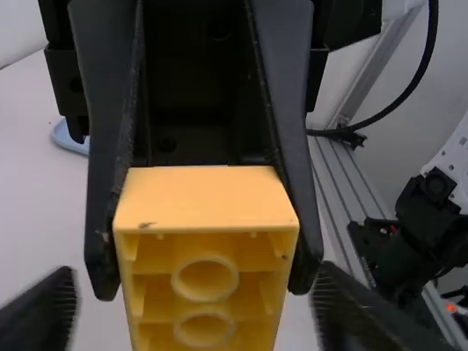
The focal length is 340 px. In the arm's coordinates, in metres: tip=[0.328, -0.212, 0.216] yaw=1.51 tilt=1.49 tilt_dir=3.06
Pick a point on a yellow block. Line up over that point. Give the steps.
Yellow block: pixel (206, 199)
Going straight down, the gripper lands at: (195, 282)
Error right in the picture ≈ -0.007 m (measured parallel to the ground, though from here the point appears right of the landing spot)
Error up in the picture ≈ -0.011 m (measured parallel to the ground, though from here the point appears above the landing spot)
Picture right, in the arm's axes = (cos(yaw), sin(yaw)) = (cos(1.51), sin(1.51)) = (0.061, 0.998)
Picture up, in the arm's axes = (-sin(yaw), cos(yaw)) = (-0.998, 0.061)
Move = error right · picture right + error up · picture up = -0.007 · (0.061, 0.998) + (-0.011) · (-0.998, 0.061) = (0.011, -0.008) m
Target = tip + move = (0.328, -0.212) + (0.011, -0.008) = (0.339, -0.220) m
Length of the move = √(0.011² + (-0.008)²) = 0.014 m
Lined up before the move (within 0.02 m)? 0.014 < 0.02, so yes
